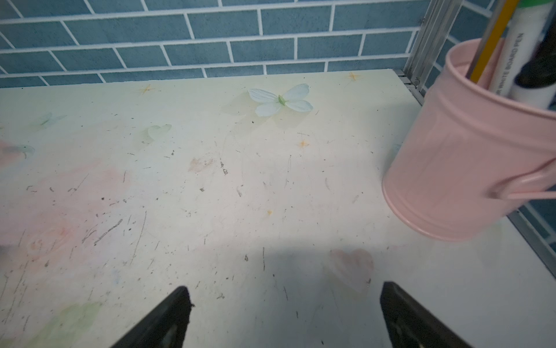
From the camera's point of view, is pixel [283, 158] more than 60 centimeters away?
no
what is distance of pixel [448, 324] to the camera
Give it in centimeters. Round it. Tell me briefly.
The camera is separated from pixel [448, 324] by 14 centimeters.
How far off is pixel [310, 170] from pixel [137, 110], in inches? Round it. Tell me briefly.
The vector from pixel [137, 110] to pixel [310, 170] has a length of 12 inches.
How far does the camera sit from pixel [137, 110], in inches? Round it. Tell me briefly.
Measured from the camera, pixel [137, 110] is 13 inches away.
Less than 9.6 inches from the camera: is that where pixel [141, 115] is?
no
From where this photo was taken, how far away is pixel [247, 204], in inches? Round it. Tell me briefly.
The estimated depth of pixel [247, 204] from the camera is 8 inches.
